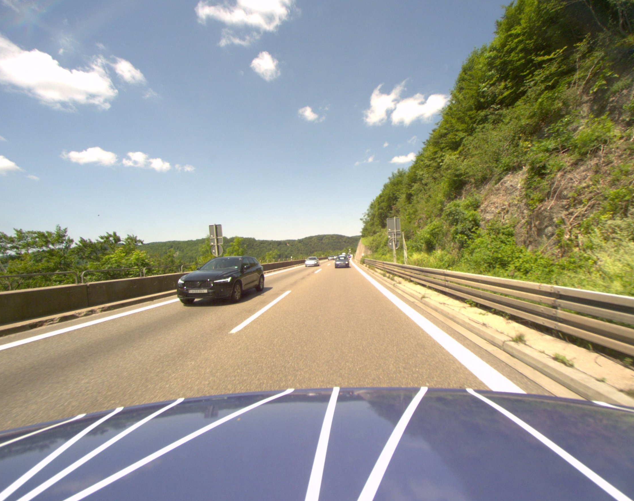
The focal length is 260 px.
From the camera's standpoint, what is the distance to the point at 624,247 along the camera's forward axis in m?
5.47

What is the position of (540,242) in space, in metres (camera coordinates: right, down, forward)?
(8.34, -0.30, 9.00)

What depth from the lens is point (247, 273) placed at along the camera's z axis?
10.3 metres

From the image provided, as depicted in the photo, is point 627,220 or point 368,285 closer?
point 627,220

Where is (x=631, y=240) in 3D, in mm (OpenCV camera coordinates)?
(7425, -238, 5523)

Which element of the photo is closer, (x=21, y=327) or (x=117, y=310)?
(x=21, y=327)

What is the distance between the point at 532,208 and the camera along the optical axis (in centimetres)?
974

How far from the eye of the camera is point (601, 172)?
24.0ft

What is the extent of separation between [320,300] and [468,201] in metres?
10.7

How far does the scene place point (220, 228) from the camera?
58.1 feet

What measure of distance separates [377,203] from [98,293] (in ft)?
196

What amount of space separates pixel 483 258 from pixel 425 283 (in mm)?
2317

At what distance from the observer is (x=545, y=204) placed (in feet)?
30.2

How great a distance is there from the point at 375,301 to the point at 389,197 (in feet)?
158

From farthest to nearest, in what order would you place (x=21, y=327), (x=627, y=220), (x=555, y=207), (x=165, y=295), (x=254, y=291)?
1. (x=254, y=291)
2. (x=165, y=295)
3. (x=555, y=207)
4. (x=21, y=327)
5. (x=627, y=220)

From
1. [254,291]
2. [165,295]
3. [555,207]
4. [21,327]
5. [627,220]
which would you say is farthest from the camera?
[254,291]

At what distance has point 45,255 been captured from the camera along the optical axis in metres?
15.3

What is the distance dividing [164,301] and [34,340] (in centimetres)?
463

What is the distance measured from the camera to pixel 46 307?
7410 mm

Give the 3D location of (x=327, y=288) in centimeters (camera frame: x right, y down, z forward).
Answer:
(61, 190, 1275)

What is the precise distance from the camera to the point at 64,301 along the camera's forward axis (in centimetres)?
787

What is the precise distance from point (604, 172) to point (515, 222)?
3.30 meters

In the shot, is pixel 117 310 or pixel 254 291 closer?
pixel 117 310
